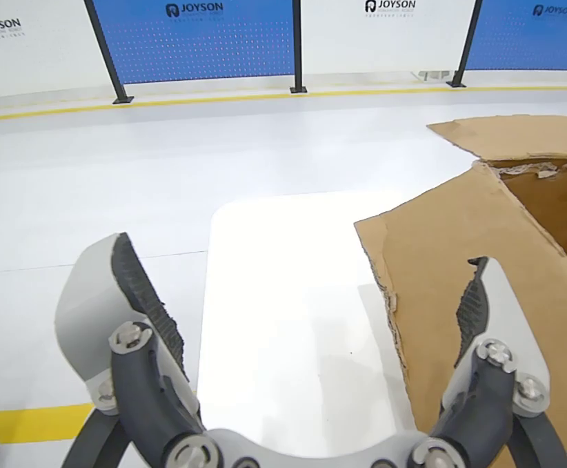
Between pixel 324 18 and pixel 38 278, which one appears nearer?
pixel 38 278

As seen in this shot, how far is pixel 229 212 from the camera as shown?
49.0cm

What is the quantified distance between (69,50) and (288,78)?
1.641 meters

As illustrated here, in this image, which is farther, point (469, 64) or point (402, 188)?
point (469, 64)

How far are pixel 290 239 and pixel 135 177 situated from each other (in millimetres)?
1698

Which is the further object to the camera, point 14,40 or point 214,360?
point 14,40

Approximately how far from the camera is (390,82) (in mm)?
2873

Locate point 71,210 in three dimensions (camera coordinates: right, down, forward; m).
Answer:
(-1.056, -0.118, 1.705)

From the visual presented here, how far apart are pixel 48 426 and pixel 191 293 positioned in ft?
1.899

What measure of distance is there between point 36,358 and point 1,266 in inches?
22.33

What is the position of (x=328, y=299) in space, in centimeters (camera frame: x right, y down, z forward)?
(5.1, 7.3, 36.8)

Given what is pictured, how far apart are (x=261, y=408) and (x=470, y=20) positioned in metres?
3.369

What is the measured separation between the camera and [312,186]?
1.756m

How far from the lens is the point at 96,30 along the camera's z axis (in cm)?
242.6

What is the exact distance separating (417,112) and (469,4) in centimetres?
104.7

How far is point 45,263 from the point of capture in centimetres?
145.3

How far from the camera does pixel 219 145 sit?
6.979ft

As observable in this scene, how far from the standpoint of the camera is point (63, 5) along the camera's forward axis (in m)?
2.312

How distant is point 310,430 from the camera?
10.44 inches

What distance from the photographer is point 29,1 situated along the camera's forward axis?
2.268 m

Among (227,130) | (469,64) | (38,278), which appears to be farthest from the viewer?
(469,64)

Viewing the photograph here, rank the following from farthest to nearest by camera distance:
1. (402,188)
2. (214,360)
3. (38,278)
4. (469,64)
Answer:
(469,64)
(402,188)
(38,278)
(214,360)

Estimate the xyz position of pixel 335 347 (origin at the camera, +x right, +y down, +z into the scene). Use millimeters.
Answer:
(52, 113, 321)
